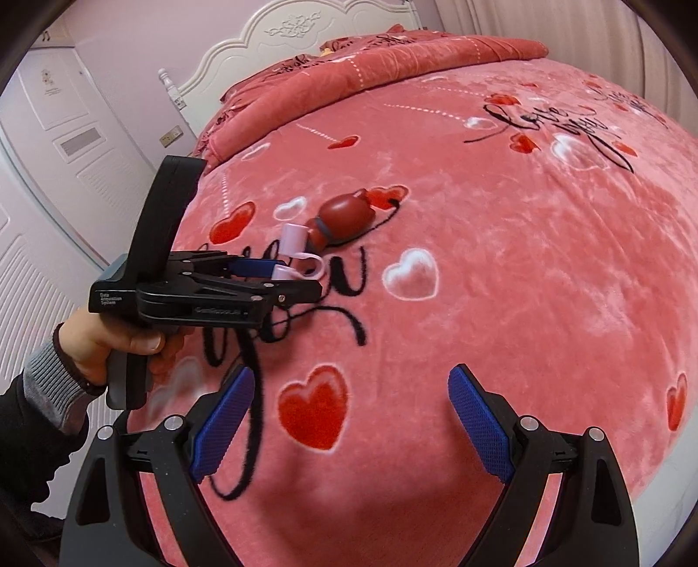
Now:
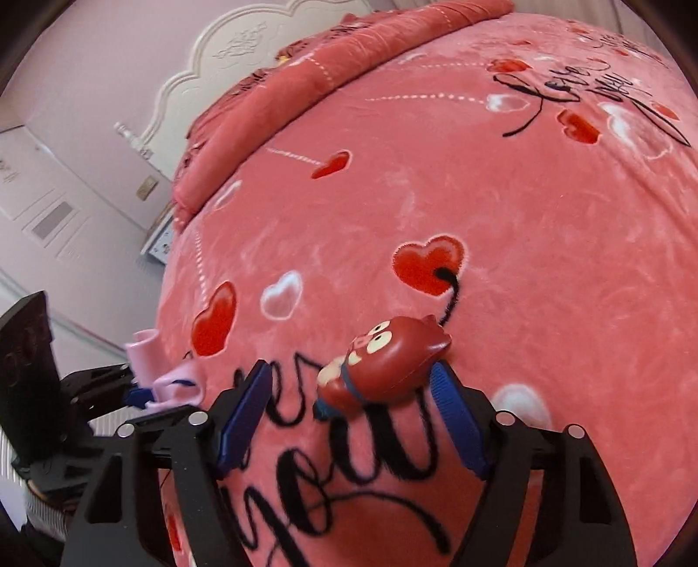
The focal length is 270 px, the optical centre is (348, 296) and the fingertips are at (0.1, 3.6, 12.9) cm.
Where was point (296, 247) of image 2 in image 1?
[307, 184]
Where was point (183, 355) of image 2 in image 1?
[198, 246]
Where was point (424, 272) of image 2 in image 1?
[382, 200]
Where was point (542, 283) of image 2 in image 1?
[449, 209]
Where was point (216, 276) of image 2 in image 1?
[239, 199]
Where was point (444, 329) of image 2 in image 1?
[385, 224]
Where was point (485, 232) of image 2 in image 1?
[425, 185]
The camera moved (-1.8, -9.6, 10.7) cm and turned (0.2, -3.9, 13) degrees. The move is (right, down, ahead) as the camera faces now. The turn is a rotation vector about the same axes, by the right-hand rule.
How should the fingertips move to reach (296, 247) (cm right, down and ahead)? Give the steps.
In image 1: (307, 184)
Lens distortion: too large to triangulate
Estimated depth ≈ 25.5 cm
Right of the camera = (x - centre x) * depth / focal length = (296 - 348) * 25.5 / 270 = -4.9 cm
Down from the camera = (y - centre y) * depth / focal length = (247 - 296) * 25.5 / 270 = -4.6 cm
From the fingertips = (right, down, depth) - fingertips = (-4.9, -4.6, 25.5) - (0.1, 3.6, 12.9) = (-5.0, -8.2, 12.6) cm
Would the fingertips close on that exact spot? no
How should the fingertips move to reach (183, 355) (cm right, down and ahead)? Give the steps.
In image 1: (198, 246)
Lens distortion: too large to triangulate
Estimated depth ≈ 27.8 cm
Right of the camera ≈ -20.1 cm
Down from the camera ≈ 7.2 cm
From the fingertips = (right, down, depth) - fingertips = (-20.1, 7.2, 27.8) - (0.1, 3.6, 12.9) = (-20.2, 3.6, 14.9) cm
Would the fingertips close on that exact spot? no
